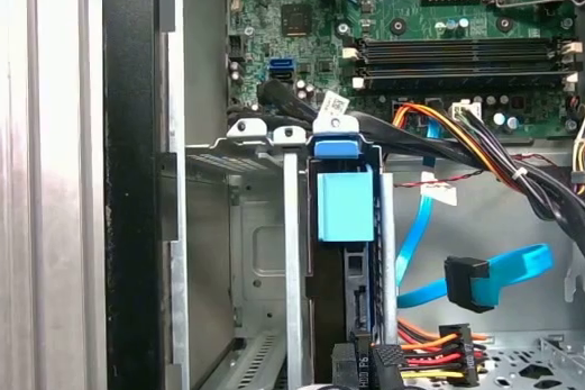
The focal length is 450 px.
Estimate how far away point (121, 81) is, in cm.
15.5
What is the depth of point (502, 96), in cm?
30.4
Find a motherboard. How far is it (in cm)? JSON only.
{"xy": [385, 12], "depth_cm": 31.3}
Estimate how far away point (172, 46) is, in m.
0.162
